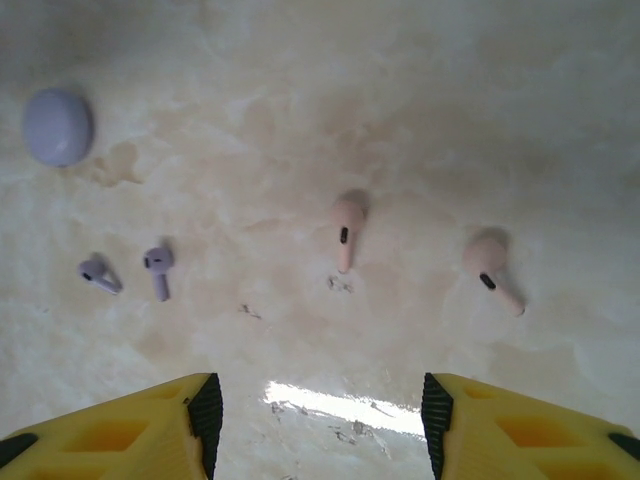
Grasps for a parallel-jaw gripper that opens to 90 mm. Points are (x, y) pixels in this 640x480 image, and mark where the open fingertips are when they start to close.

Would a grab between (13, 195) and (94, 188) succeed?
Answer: No

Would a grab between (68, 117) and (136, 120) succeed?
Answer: No

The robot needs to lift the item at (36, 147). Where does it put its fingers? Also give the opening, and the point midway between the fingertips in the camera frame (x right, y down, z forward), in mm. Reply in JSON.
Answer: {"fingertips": [[63, 183], [74, 75]], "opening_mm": 70, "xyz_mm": [-165, -74, 256]}

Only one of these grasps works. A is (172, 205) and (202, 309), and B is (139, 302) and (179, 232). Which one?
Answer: B

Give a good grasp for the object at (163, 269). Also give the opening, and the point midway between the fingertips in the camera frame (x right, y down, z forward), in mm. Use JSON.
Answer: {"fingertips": [[148, 218], [177, 318]], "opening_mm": 62, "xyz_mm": [-92, 14, 230]}

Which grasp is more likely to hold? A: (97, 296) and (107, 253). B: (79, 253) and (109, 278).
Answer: A

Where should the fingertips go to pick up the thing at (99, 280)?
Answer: [[94, 293], [112, 261]]

